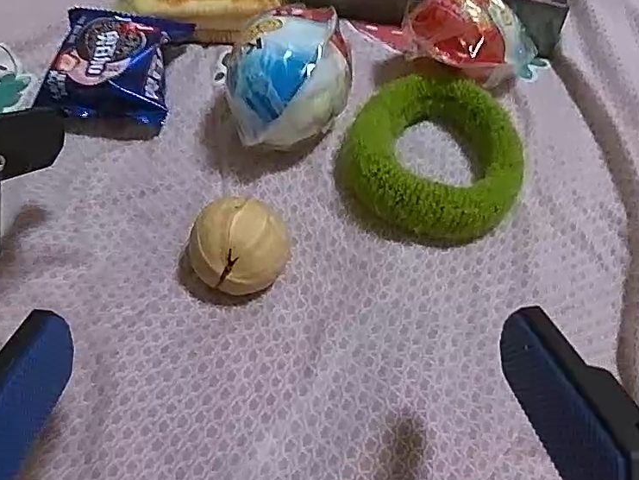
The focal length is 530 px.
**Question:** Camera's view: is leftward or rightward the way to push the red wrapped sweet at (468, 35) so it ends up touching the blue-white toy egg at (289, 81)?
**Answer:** leftward

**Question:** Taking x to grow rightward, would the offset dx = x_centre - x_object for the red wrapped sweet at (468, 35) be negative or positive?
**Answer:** negative

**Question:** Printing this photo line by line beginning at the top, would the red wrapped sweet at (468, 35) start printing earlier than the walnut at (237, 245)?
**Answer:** yes

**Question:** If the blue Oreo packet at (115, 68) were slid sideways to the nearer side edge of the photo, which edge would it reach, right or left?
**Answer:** left

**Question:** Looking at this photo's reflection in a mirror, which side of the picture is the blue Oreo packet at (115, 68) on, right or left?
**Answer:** right

